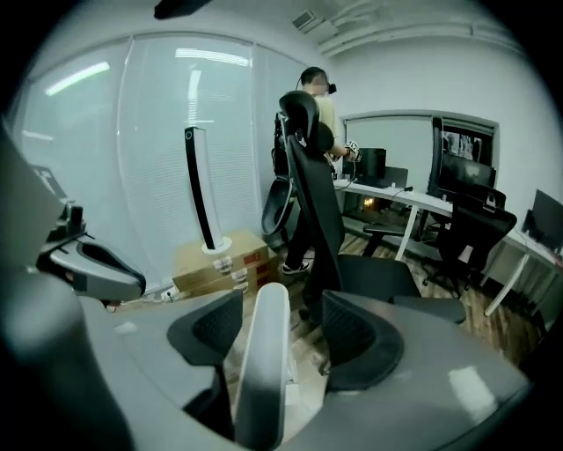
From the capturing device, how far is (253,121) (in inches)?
41.25

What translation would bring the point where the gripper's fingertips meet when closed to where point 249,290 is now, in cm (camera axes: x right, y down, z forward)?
(-25.5, 47.1, 91.5)

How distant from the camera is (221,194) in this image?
1120 mm

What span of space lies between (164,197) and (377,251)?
2268 millimetres

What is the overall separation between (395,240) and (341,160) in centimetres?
143.7

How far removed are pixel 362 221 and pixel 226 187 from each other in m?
2.239

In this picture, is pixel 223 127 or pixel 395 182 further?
pixel 395 182

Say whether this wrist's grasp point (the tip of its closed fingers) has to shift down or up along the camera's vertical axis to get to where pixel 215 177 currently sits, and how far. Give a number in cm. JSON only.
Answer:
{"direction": "up", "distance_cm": 47.7}

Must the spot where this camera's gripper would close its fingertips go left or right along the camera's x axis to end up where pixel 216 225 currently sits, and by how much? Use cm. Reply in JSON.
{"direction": "left", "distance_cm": 46.6}

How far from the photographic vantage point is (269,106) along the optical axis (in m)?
1.074

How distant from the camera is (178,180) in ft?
2.880

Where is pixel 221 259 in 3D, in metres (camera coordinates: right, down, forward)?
(-0.408, 0.223, 0.848)

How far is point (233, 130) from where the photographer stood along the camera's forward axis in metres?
0.992

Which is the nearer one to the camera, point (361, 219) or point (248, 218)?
point (248, 218)

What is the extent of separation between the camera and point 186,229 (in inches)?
40.19

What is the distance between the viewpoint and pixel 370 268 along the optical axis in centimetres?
62.7

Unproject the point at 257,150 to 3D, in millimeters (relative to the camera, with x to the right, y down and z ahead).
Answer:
(-231, -737, 1173)

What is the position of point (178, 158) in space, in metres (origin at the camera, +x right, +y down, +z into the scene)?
(-0.810, -0.531, 0.827)

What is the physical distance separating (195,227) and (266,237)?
31.62 inches

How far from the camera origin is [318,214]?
0.276m

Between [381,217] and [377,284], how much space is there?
7.099ft

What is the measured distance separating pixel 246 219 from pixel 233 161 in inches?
22.83

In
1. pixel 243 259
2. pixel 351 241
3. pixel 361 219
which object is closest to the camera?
pixel 243 259

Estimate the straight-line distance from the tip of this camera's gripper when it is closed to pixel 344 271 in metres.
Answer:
0.649

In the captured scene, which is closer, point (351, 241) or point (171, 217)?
point (171, 217)

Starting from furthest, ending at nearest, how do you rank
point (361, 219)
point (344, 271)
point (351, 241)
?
point (361, 219) > point (351, 241) > point (344, 271)

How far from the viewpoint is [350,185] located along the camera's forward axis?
145.3 centimetres
